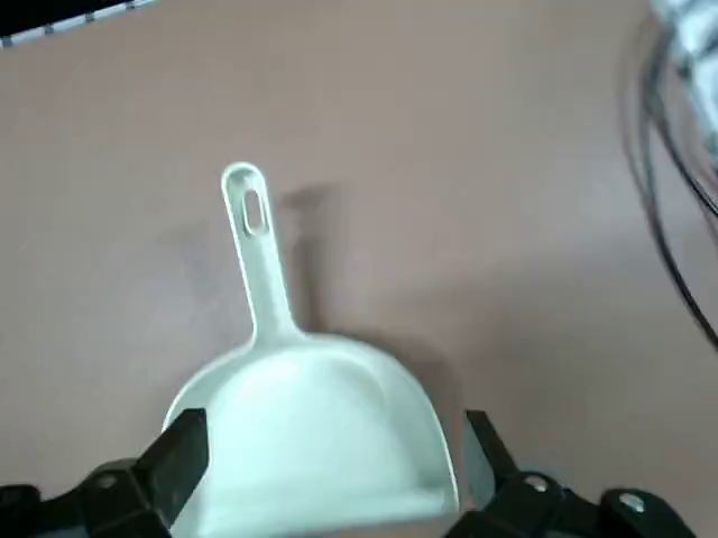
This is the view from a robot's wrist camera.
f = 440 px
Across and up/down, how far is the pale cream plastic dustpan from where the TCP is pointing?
The lateral and vertical move bringing the gripper in line with the pale cream plastic dustpan is 2.3 centimetres to the left and 12.0 centimetres down.
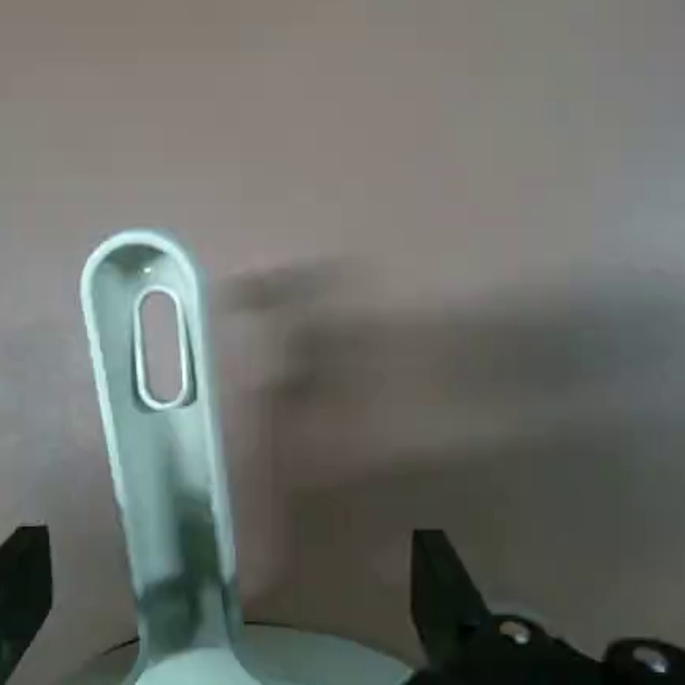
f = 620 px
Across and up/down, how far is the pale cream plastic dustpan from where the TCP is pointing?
The lateral and vertical move bringing the gripper in line with the pale cream plastic dustpan is 1.0 centimetres to the left and 4.4 centimetres down.
